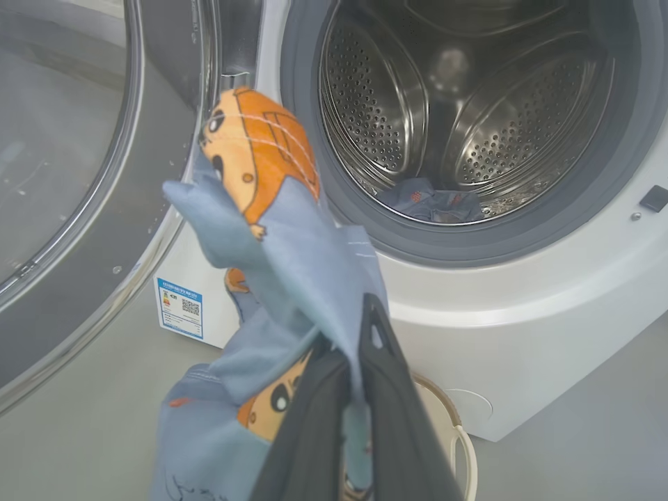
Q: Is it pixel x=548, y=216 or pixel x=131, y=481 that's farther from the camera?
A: Pixel x=131, y=481.
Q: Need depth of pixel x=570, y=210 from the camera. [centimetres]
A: Around 31.3 centimetres.
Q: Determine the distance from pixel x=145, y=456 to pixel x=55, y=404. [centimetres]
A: Around 14.2 centimetres.
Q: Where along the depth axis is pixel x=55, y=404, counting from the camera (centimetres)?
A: Around 47.4 centimetres.
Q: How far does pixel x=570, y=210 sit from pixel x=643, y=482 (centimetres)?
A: Around 63.7 centimetres.
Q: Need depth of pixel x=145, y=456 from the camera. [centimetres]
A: Around 45.9 centimetres.
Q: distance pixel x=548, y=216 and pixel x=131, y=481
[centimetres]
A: Around 57.7 centimetres.
